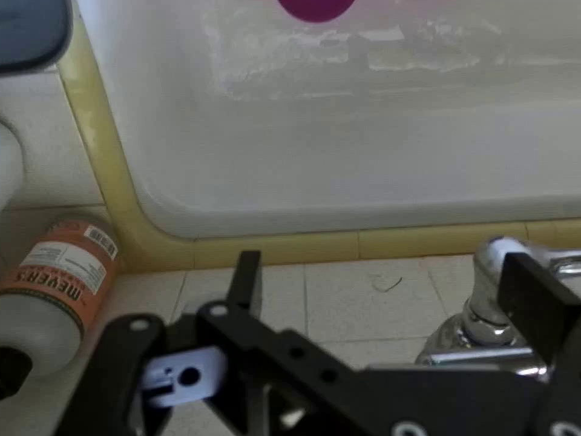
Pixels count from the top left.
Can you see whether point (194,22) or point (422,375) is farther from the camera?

point (194,22)

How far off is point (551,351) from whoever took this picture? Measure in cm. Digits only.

12.7

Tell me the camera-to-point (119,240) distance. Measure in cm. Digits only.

39.0

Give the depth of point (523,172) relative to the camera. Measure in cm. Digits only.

41.9

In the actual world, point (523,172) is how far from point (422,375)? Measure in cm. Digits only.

38.6

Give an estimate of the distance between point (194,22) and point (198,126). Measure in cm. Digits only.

10.2

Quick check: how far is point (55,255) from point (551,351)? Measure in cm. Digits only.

31.4

